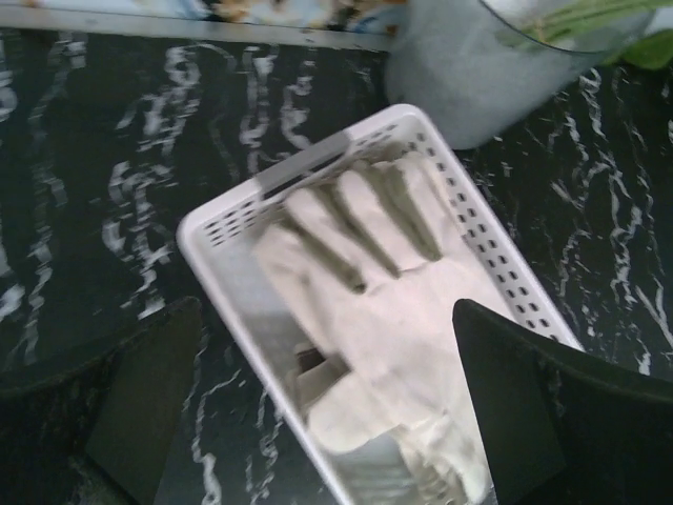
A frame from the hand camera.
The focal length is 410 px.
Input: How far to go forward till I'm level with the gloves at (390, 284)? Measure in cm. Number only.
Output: 9.8
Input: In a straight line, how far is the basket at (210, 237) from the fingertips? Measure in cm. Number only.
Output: 18.8
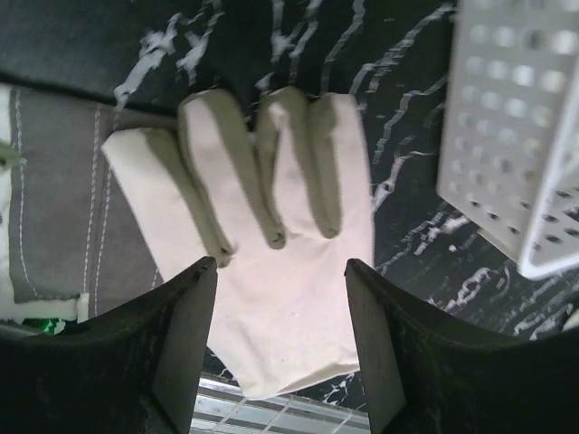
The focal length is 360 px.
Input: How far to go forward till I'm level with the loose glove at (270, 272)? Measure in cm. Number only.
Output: 3.2
